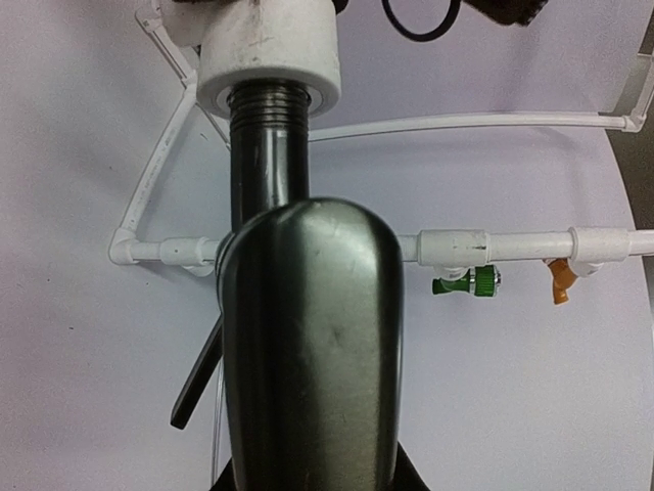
Which is closer to the camera if you compare the surface at column 92, row 449 and the surface at column 352, row 144?
A: the surface at column 92, row 449
B: the surface at column 352, row 144
-> A
Which is closer to the camera if you compare the surface at column 496, row 313 and the surface at column 453, row 80?
A: the surface at column 496, row 313
B: the surface at column 453, row 80
-> A
Which is closer to the camera if you compare the surface at column 60, row 27 and the surface at column 160, row 451?
A: the surface at column 160, row 451
B: the surface at column 60, row 27
-> B
please estimate depth for the surface at column 421, row 304
A: 66.0 cm
B: 133.6 cm
-> A
